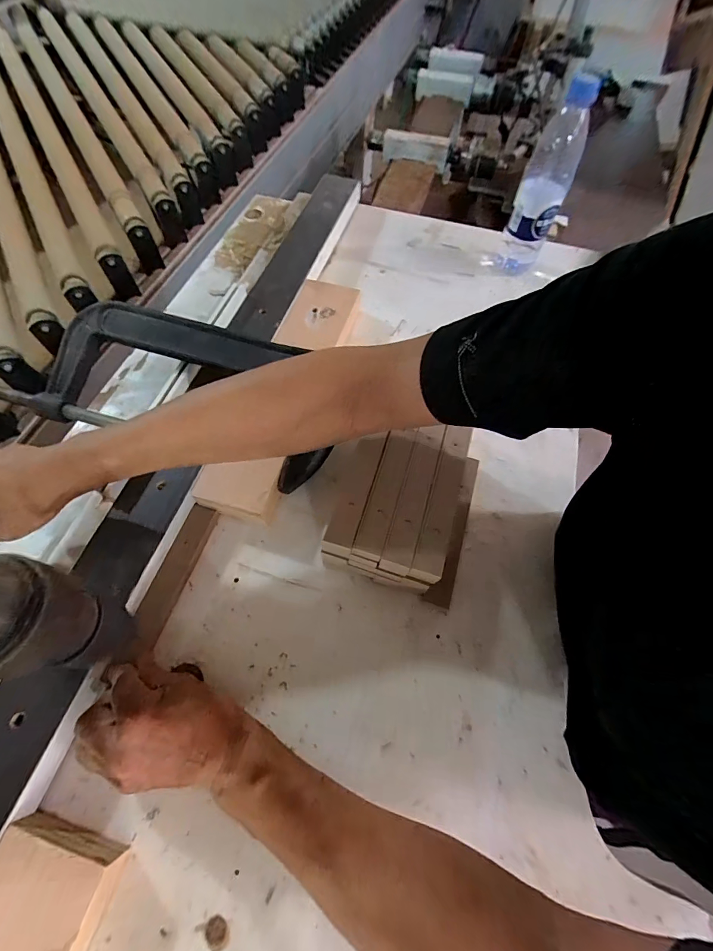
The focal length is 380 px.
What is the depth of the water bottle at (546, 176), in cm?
54.1
